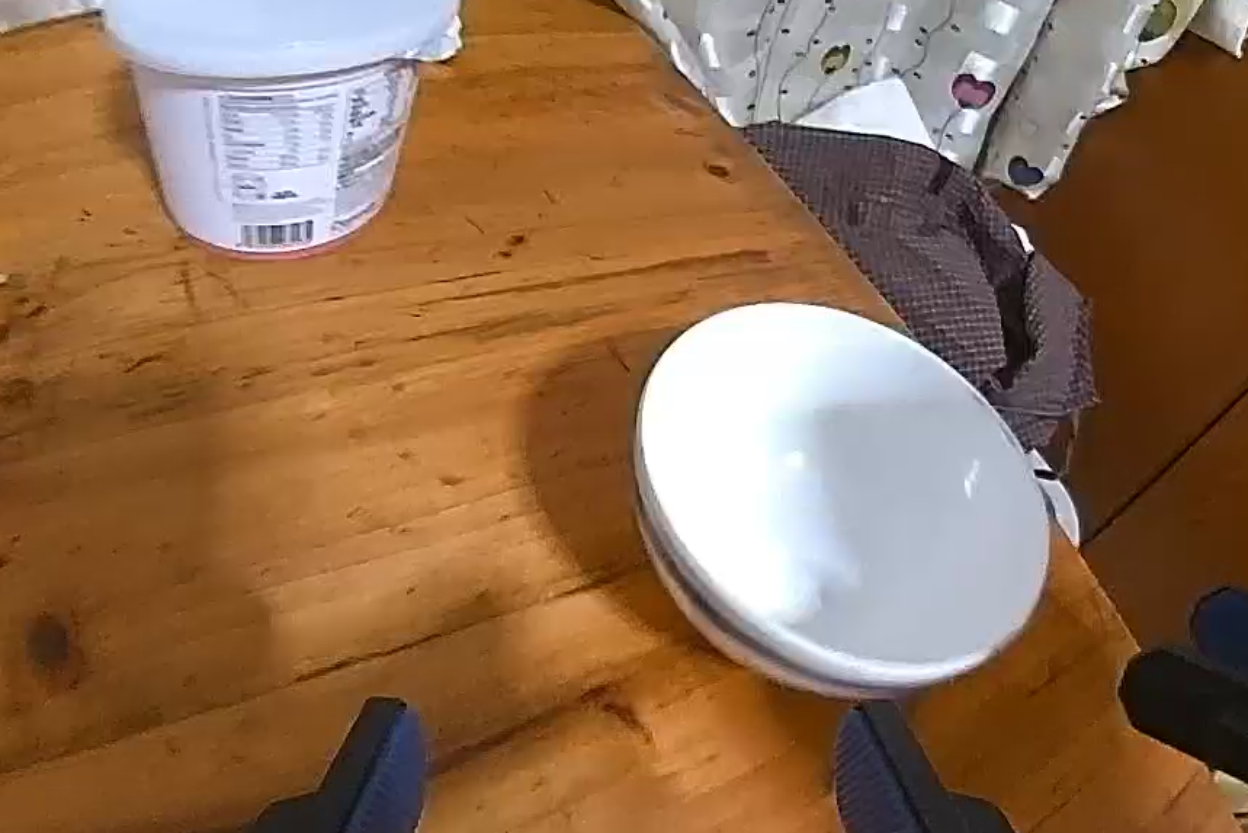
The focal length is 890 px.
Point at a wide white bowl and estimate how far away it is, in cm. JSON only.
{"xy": [825, 477], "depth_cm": 25.5}
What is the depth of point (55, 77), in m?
0.323
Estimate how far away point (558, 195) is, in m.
0.344
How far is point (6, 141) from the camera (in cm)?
29.3
